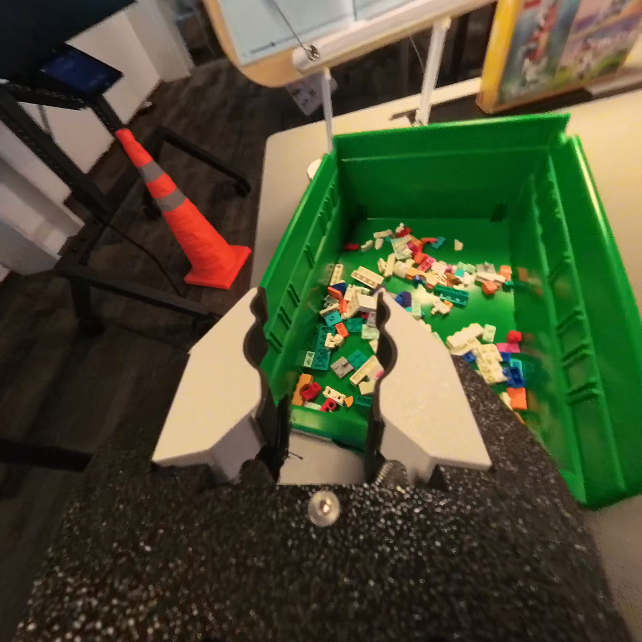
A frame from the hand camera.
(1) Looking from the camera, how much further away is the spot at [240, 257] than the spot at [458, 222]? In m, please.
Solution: ~1.151 m
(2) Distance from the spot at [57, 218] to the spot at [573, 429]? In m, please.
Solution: ~2.901 m
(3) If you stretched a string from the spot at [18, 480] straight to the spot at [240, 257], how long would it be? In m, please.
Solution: ~1.328 m
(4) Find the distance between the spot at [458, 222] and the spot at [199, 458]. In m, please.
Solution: ~0.358 m
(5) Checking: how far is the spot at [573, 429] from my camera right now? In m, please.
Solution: ~0.154 m
